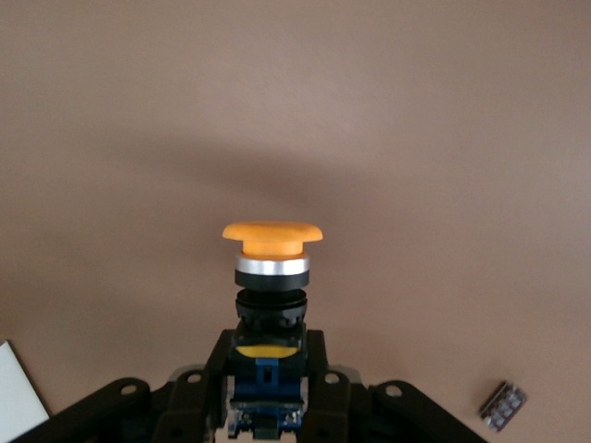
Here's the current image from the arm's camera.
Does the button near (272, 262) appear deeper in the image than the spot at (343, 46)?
no
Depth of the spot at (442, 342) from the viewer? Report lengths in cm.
46.2 cm
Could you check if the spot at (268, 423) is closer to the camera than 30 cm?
yes
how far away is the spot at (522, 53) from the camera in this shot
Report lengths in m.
0.374 m
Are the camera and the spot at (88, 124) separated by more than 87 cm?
no
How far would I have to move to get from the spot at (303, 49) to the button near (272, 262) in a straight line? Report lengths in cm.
30.0 cm
